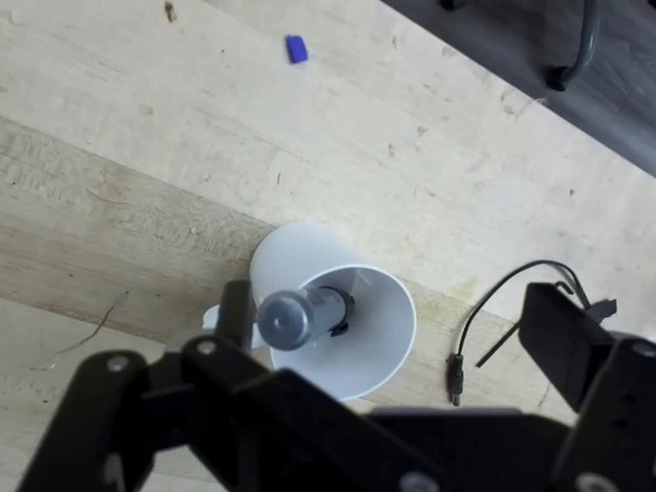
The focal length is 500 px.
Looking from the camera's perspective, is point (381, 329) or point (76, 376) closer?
point (76, 376)

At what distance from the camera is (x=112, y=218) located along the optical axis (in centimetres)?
26.3

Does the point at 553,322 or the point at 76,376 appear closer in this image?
the point at 76,376

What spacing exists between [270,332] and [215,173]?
0.133 metres

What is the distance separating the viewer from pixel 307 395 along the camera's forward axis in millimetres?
91

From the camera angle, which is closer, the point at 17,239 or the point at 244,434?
the point at 244,434

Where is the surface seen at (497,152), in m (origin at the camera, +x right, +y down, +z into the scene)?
(0.106, -0.059, 0.325)

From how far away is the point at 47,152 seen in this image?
0.798 ft

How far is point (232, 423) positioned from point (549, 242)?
1.048 feet

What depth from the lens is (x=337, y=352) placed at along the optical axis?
275 mm

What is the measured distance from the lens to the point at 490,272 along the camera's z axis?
0.356 metres

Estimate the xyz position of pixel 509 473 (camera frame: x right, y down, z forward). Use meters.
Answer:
(0.029, 0.037, 0.084)

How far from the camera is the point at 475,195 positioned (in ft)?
1.084

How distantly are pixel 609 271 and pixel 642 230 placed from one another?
0.038 metres

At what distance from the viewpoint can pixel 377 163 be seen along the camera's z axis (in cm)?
30.1

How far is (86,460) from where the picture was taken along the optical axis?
0.258 ft

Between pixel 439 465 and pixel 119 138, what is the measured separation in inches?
9.14

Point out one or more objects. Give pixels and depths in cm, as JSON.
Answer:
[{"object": "mug", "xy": [295, 253], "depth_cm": 25.2}, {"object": "marker", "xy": [292, 320], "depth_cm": 16.6}]
